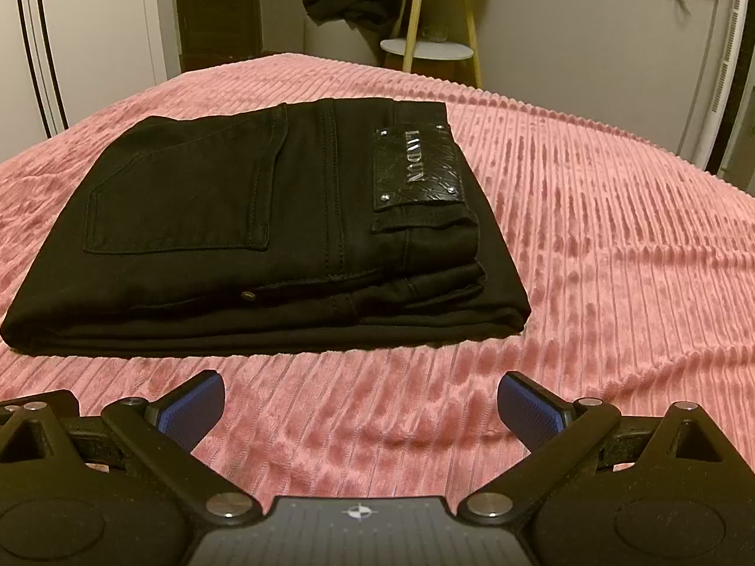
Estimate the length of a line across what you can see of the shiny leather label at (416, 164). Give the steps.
Actual size ≈ 5.7 cm
Opposite edges: (373, 169), (458, 161)
Size in pixels = √((458 - 373)² + (169 - 161)²) = 85 px
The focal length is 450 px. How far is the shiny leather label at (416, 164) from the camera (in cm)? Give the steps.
Depth = focal length × actual size / size in pixels = 450 × 5.7 / 85 = 30.2 cm
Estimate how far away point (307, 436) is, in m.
0.204
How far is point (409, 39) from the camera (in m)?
1.459
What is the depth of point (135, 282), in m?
0.222
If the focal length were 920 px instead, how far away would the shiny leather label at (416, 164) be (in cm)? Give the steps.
Depth = focal length × actual size / size in pixels = 920 × 5.7 / 85 = 61.7 cm
